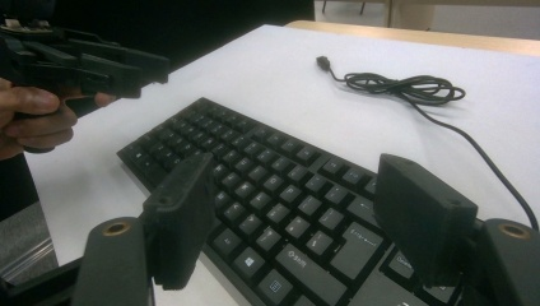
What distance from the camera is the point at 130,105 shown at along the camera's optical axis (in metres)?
0.439

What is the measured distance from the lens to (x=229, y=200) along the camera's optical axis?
22.0 centimetres

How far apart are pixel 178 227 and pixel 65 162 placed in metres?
0.369

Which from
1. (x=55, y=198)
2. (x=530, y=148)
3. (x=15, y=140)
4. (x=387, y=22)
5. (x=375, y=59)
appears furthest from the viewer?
(x=387, y=22)

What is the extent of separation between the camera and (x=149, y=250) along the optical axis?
0.066 m

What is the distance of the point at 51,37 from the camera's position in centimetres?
23.0

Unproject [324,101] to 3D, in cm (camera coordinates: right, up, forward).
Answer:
(6.6, 6.3, 33.8)

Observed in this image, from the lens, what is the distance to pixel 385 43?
42.3 cm

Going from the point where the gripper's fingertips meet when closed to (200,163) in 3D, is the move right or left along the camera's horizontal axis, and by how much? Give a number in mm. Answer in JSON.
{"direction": "left", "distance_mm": 31}

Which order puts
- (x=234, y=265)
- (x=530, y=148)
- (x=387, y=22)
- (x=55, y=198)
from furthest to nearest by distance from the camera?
(x=387, y=22), (x=55, y=198), (x=530, y=148), (x=234, y=265)

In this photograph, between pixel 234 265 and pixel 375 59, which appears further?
pixel 375 59

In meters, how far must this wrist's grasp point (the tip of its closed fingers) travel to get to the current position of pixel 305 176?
0.111

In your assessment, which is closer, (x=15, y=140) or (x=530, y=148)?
(x=530, y=148)

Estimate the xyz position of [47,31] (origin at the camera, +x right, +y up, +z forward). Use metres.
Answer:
(-0.186, 0.102, 0.231)

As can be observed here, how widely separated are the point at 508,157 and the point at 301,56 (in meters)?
0.313

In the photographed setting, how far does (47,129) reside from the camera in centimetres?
24.4

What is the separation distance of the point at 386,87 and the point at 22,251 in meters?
1.424

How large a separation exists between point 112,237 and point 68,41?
0.846ft

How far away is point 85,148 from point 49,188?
0.068 metres

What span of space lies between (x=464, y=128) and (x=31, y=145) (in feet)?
1.307

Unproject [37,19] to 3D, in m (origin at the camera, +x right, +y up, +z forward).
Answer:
(-0.199, 0.114, 0.236)

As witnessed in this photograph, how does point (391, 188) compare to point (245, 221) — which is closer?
point (391, 188)

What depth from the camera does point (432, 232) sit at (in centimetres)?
7.1

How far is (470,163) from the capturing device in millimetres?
224

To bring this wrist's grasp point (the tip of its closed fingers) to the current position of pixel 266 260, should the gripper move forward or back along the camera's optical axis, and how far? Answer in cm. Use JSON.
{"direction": "forward", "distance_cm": 6.7}

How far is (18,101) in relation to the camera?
0.218m

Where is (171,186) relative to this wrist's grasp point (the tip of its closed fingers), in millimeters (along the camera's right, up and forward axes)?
(-36, -3, -34)
